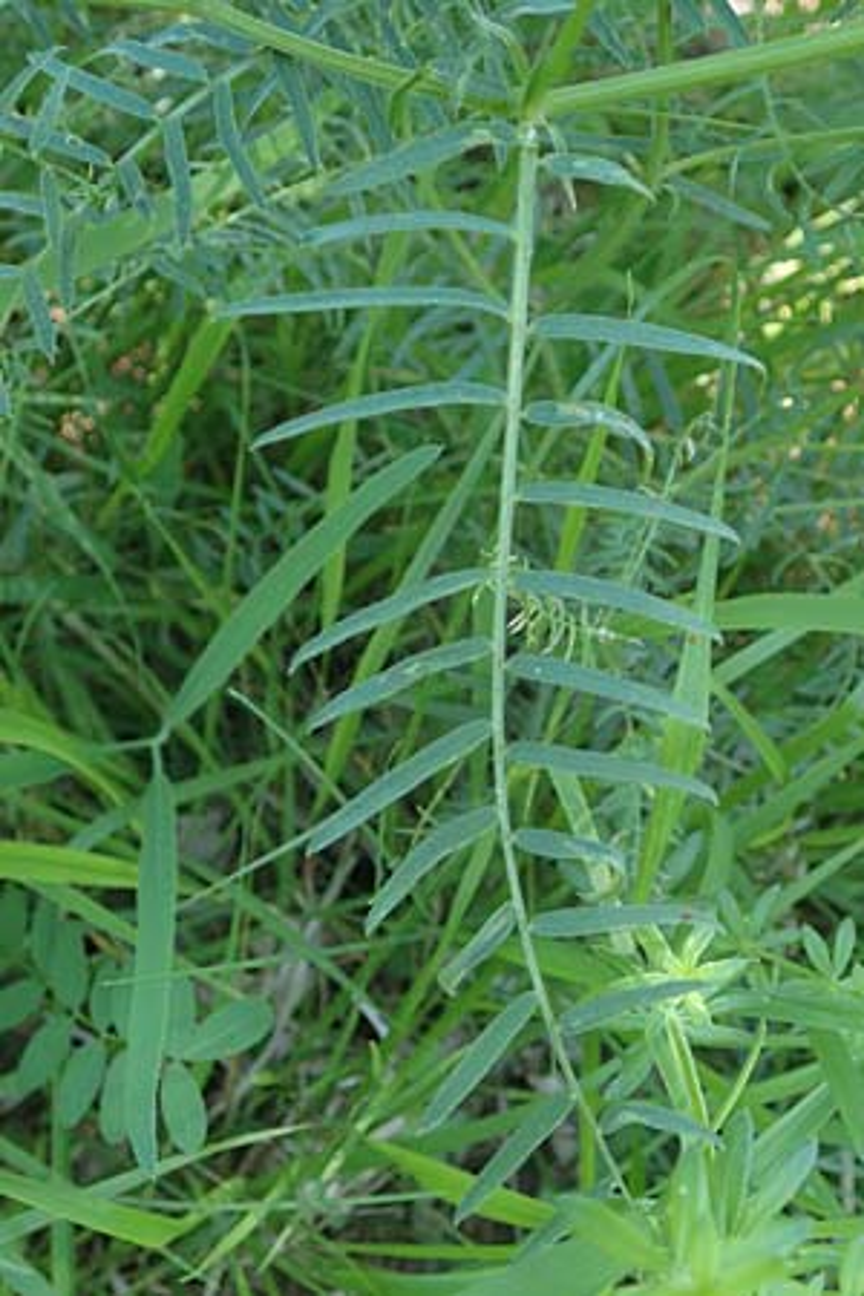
How far off is the plant stem at pixel column 499, row 612 from the narrow green leaflet at pixel column 151, row 969?
(1) 0.118 m (2) 0.081 m
=> (1) 0.118 m
Is the plant stem at pixel column 499, row 612 in excess of 1.1 m from the lens?
(1) Yes (2) No
=> (2) No
Given 0.3 m, is the narrow green leaflet at pixel column 151, row 969 nearer the camera than that?
(1) Yes (2) No
=> (2) No
Of the spot at column 194, row 1035 and the spot at column 168, row 626, which lies nearer to the camera?
(1) the spot at column 168, row 626 (2) the spot at column 194, row 1035
=> (2) the spot at column 194, row 1035
Depth to the spot at column 289, row 894, please.
(1) 1.026 m (2) 0.677 m
=> (2) 0.677 m
Could you work out the distance between the spot at column 289, row 894 and the spot at column 168, row 626?
(1) 0.046 m (2) 0.022 m (3) 0.066 m (4) 0.032 m
=> (3) 0.066 m
What's the as-the-crow-flies distance from the spot at column 194, row 1035 to the spot at column 263, row 329?
(1) 0.119 m (2) 0.199 m
=> (2) 0.199 m
does the spot at column 263, row 329 sit further than 0.5 m away from the lens
(1) No (2) Yes
=> (2) Yes
